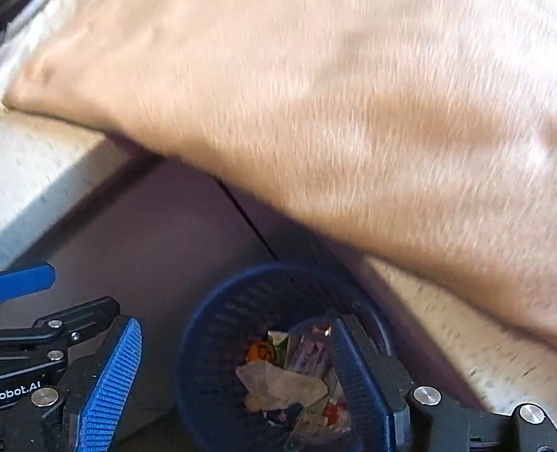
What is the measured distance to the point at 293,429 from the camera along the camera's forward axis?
0.448 m

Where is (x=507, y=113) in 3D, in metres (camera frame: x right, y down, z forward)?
(0.088, -0.042, 0.121)

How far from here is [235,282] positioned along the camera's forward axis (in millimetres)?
400

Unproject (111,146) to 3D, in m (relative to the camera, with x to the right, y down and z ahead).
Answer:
(-0.109, -0.053, 0.228)

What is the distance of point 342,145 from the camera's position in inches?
5.65

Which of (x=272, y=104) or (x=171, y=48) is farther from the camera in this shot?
(x=171, y=48)

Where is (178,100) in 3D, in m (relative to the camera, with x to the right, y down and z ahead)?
(-0.050, -0.064, 0.181)

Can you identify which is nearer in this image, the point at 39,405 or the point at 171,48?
the point at 39,405

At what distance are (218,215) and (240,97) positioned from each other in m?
0.215

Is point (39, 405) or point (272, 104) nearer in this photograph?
point (39, 405)

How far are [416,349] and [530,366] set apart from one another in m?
0.049

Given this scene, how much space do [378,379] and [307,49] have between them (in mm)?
150

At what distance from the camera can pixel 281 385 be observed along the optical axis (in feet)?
1.551

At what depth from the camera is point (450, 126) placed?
128 millimetres

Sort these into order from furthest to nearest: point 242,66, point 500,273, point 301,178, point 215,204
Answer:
1. point 215,204
2. point 242,66
3. point 301,178
4. point 500,273

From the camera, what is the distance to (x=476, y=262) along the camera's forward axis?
110mm

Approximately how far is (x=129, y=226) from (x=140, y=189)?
4.1cm

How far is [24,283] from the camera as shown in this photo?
0.176 meters

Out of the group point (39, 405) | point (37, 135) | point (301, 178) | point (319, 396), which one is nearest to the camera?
point (39, 405)

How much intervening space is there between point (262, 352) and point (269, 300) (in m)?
0.101

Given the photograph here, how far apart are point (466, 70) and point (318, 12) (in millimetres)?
91

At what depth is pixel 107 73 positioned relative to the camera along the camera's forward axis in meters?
0.214

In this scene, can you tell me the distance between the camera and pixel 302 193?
0.147 m
